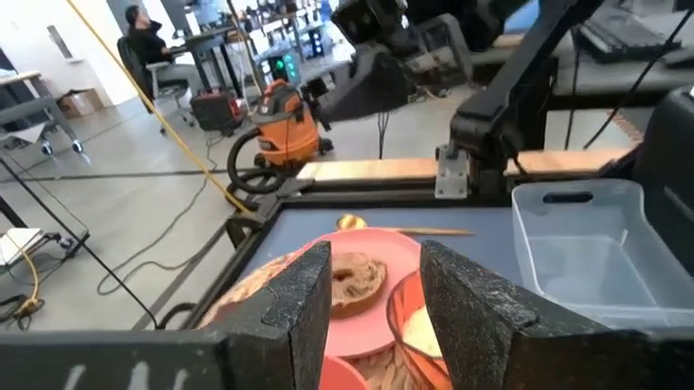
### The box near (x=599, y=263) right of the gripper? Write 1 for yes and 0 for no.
1

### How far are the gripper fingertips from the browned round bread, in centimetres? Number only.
33.0

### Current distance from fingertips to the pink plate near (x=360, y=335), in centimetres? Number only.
29.3

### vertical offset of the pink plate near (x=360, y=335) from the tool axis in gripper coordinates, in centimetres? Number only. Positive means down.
+21.0

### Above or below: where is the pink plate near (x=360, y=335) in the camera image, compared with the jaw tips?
below

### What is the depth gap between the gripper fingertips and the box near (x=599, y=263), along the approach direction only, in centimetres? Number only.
26.9

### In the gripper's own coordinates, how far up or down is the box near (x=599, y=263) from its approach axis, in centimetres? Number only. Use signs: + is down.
+16.0

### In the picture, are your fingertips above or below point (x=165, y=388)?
above

